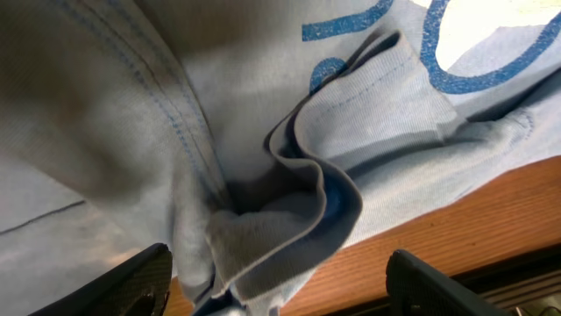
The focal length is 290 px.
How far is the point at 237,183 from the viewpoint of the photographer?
119mm

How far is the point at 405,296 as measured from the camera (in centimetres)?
8.4

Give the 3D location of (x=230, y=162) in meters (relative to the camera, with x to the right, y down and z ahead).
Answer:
(-0.020, 0.002, 0.112)

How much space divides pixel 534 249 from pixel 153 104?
0.316m

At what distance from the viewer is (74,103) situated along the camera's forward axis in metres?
0.083

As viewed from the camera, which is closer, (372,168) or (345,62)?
(345,62)

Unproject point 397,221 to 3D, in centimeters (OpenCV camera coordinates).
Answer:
(5.8, 3.2, 14.3)

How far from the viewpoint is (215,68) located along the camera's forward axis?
0.090 metres

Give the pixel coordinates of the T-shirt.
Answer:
(298, 202)

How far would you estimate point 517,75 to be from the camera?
0.117 metres

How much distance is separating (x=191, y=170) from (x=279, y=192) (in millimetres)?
40

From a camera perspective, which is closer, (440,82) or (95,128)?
(95,128)

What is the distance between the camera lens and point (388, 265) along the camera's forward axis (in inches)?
3.82

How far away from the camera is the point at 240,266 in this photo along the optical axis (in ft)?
0.302

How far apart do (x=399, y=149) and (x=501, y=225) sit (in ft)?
0.480

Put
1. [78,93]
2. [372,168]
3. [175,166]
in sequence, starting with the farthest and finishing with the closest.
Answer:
[372,168], [175,166], [78,93]

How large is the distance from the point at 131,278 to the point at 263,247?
0.127ft

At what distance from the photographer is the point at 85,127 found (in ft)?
0.289
